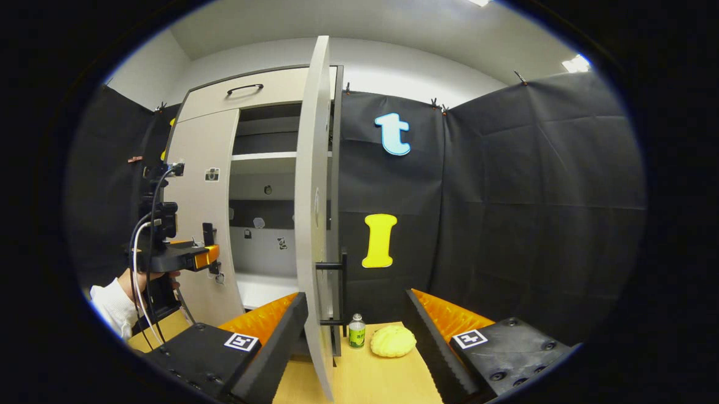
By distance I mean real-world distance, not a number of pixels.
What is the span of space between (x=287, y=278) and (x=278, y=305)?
596 millimetres

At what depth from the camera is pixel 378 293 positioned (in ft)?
2.992

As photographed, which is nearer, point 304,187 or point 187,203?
point 304,187

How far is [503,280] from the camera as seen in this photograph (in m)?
0.565

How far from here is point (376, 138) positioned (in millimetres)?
893

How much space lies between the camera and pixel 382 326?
0.691 meters

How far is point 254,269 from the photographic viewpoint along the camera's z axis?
649mm

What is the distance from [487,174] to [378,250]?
0.634 metres

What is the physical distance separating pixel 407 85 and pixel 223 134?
108.3 cm

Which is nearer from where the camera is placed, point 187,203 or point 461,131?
point 187,203

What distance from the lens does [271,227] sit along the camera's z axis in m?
0.657

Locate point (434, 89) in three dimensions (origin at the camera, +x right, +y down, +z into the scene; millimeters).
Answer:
(486, -820, 1012)

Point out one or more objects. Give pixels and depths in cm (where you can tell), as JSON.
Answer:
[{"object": "small green-labelled bottle", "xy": [357, 333], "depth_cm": 54.1}, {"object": "wooden floor panel", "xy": [377, 385]}]

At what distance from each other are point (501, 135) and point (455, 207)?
448mm

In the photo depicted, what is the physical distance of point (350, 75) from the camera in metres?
0.939

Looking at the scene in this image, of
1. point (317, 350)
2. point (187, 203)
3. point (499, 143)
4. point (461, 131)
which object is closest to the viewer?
point (317, 350)

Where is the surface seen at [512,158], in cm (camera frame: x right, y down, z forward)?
(60.8, -19.8, 59.3)

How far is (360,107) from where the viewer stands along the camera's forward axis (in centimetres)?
88.9
